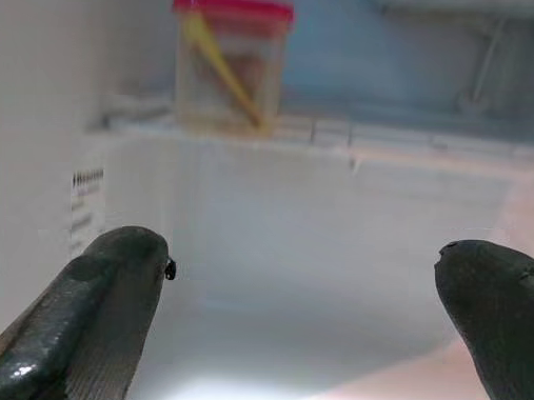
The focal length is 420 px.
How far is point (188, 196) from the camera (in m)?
0.36
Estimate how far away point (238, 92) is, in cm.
23.7
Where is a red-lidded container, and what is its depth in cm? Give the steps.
Location: (233, 34)
Endpoints: (176, 56), (280, 70)
Size in pixels = √((280 − 176)² + (70 − 56)²) = 105 px
Real size ≈ 5.7 cm
Depth = focal length × real size ÷ size in pixels = 420 × 5.7 ÷ 105 = 22.8 cm
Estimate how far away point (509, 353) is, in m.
0.07
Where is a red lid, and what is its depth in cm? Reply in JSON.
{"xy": [206, 1], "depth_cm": 20.5}
